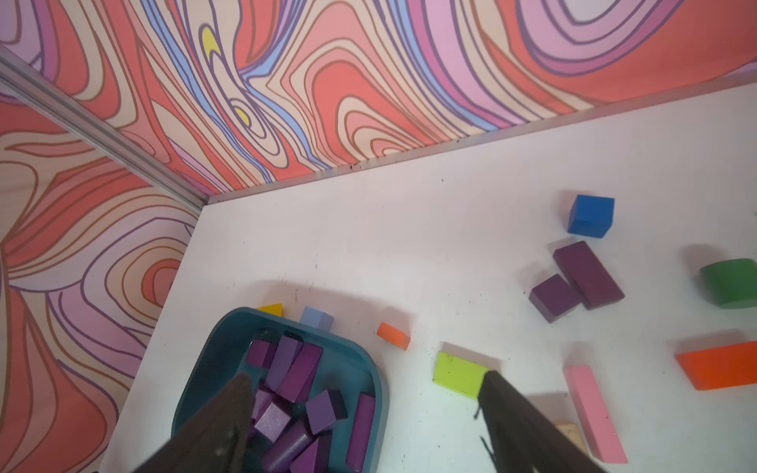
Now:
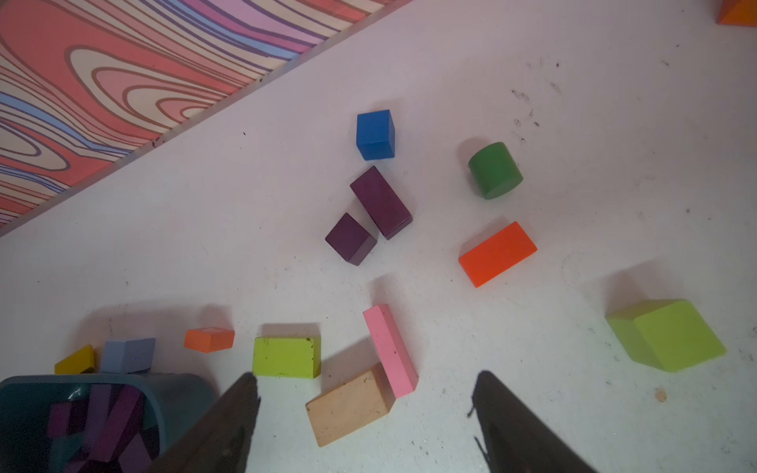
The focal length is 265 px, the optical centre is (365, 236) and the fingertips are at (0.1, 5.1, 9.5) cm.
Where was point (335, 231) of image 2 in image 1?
[542, 286]
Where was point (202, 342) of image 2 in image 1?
[395, 337]
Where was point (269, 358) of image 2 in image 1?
[451, 373]
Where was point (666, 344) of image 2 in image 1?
out of view
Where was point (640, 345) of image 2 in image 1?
out of view
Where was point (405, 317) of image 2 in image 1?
[603, 390]
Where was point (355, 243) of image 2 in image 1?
[564, 303]
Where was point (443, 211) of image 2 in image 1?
[658, 303]
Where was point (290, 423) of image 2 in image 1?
[458, 440]
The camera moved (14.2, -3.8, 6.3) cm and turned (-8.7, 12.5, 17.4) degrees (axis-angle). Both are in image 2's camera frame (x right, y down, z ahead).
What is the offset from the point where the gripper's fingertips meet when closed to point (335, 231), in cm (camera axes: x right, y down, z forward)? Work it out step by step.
In image 1: (542, 286)
Lens distortion: small
Without the rotation = (542, 286) rotated by (8.7, -12.5, -17.4) degrees = (468, 202)
Shift in x = 468 - 335 = 133 px
Pixels from centre = 468 - 365 = 103 px
Depth = (focal length * move right - pixels from centre * move ahead) / shift = (265 * 14.2 - 103 * 6.3) / 133 = (3763 - 648.9) / 133 = 3114.1 / 133 = 23.4 cm
Right of the camera = (x - centre x) * depth / focal length = (335 - 365) * 23.4 / 265 = -2.6 cm
Down from the camera = (y - centre y) * depth / focal length = (231 - 236) * 23.4 / 265 = -0.4 cm
From the fingertips = (right, down, depth) - fingertips = (-2.6, -0.4, 23.4) - (0.1, 5.1, 9.5) = (-2.7, -5.5, 13.9) cm
Is that point where the fingertips would close? no
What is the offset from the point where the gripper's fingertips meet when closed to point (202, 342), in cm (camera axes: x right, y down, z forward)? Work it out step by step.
In image 1: (395, 337)
Lens distortion: small
Without the rotation = (395, 337) rotated by (8.7, -12.5, -17.4) degrees = (359, 288)
Shift in x = 359 - 202 = 157 px
Pixels from centre = 359 - 365 = -6 px
Depth = (focal length * move right - pixels from centre * move ahead) / shift = (265 * 14.2 - (-6) * 6.3) / 157 = (3763 - (-37.8)) / 157 = 3800.8 / 157 = 24.2 cm
Right of the camera ≈ -14.9 cm
Down from the camera ≈ 9.1 cm
From the fingertips = (right, down, depth) - fingertips = (-14.9, 9.1, 24.2) - (0.1, 5.1, 9.5) = (-15.0, 4.0, 14.7) cm
Is that point where the fingertips would close? no
